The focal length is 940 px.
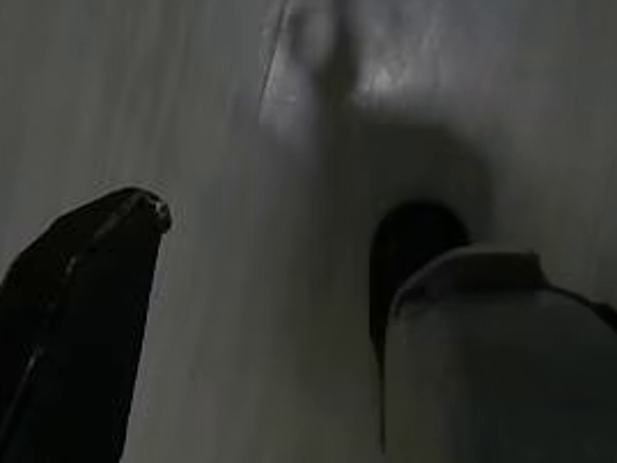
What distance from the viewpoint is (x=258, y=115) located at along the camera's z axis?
0.62 meters

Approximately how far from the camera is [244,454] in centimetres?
66.1

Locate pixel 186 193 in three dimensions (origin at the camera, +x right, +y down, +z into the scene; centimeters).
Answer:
(-7.9, -2.6, 62.8)

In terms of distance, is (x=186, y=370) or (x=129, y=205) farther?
(x=186, y=370)

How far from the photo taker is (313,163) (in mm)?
622

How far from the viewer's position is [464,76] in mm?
605

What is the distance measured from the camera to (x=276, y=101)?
24.19 inches

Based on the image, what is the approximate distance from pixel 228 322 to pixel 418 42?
0.23m

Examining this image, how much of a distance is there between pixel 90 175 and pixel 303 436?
22.6 centimetres

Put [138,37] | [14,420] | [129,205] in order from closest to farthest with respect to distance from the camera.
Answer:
[14,420], [129,205], [138,37]

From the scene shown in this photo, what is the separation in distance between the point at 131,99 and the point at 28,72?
0.225 ft

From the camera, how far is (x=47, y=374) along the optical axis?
0.261 ft

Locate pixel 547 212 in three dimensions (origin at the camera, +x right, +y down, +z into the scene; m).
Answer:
(0.160, -0.013, 0.620)

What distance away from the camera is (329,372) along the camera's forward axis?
64.7cm

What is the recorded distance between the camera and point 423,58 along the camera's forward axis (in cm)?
60.4

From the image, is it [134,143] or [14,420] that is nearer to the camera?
[14,420]

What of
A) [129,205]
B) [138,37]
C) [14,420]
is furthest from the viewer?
[138,37]

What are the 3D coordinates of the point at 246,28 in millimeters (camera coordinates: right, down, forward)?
(-40, -132, 604)

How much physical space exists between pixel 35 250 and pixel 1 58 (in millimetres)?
560

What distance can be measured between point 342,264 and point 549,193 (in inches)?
5.74

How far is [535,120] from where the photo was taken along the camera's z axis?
60.9cm

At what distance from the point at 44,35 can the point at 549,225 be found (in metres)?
0.35

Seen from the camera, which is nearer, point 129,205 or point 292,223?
point 129,205
